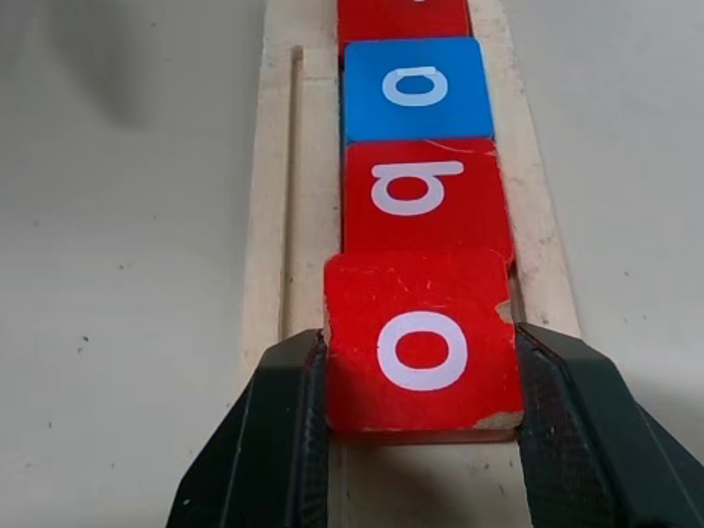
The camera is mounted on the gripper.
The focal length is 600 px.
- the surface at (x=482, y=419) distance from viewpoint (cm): 8.6
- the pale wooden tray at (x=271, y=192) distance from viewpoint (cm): 12.6
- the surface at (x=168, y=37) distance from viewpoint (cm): 16.0
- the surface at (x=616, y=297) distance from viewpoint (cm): 11.0
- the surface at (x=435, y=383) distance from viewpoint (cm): 8.9
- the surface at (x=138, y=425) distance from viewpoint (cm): 10.4
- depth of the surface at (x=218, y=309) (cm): 11.5
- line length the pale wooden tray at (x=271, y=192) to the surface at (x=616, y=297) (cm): 7.1
